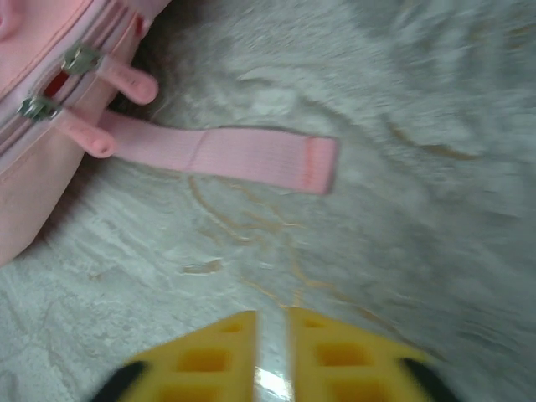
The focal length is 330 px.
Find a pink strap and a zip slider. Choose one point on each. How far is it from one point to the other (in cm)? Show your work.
Pink strap: pixel (270, 157), depth ≈ 16.2 cm
Zip slider: pixel (138, 85), depth ≈ 15.9 cm
Offset across the image ≈ 7.3 cm
Depth offset = 16.2 - 15.9 = 0.3 cm
Straight-line distance = sqrt(offset across the image^2 + depth offset^2) = sqrt(7.3^2 + 0.3^2) = 7.3 cm
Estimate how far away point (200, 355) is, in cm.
7.2
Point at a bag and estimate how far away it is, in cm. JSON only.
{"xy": [68, 50], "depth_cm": 13.8}
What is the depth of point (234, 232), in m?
0.164
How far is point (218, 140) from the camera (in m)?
0.177
